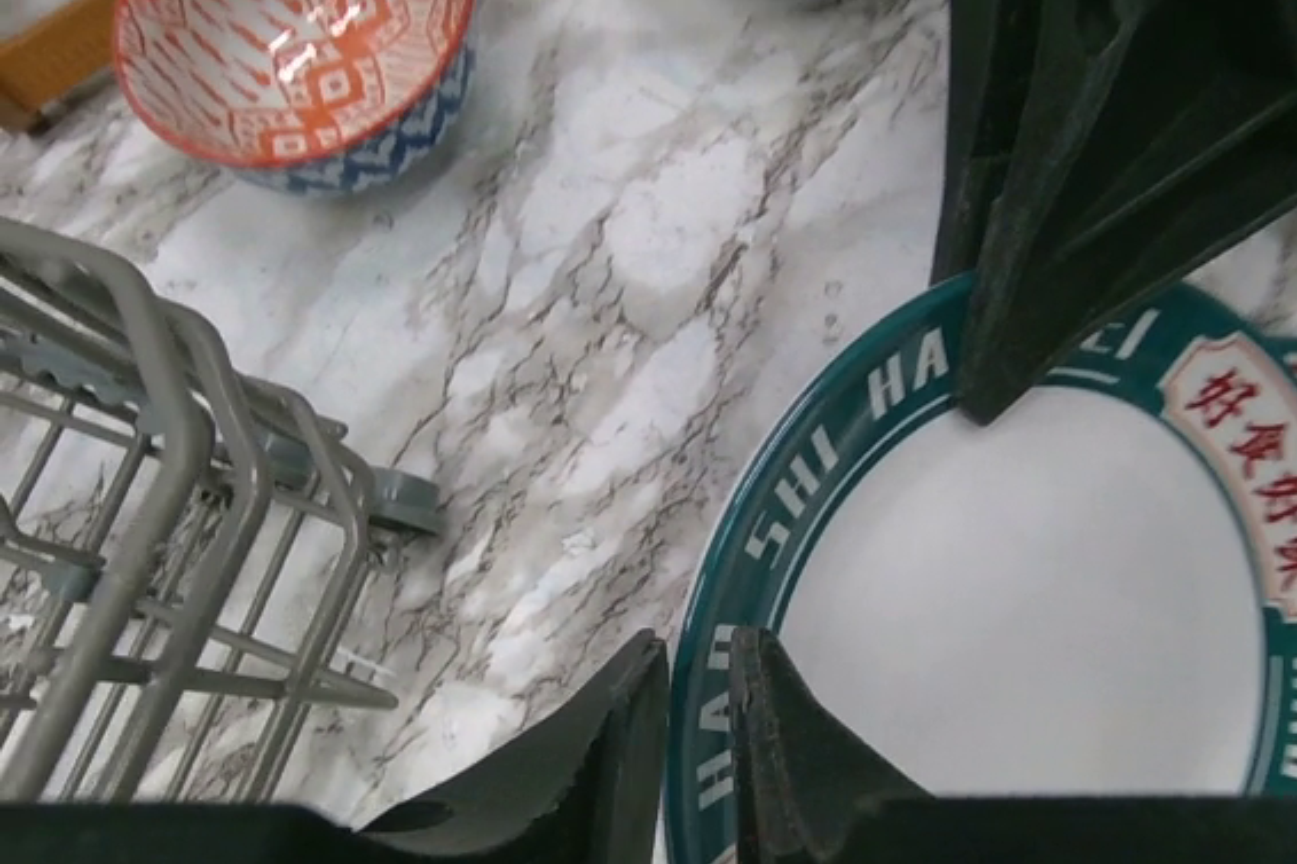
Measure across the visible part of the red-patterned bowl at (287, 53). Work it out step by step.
Physical span ≈ 10.7 cm
Edge pixels: (120, 84), (466, 84)
Span in pixels = 466 - 120 = 346 px
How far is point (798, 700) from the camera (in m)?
0.108
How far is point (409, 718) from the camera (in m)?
0.283
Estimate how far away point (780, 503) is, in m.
0.167
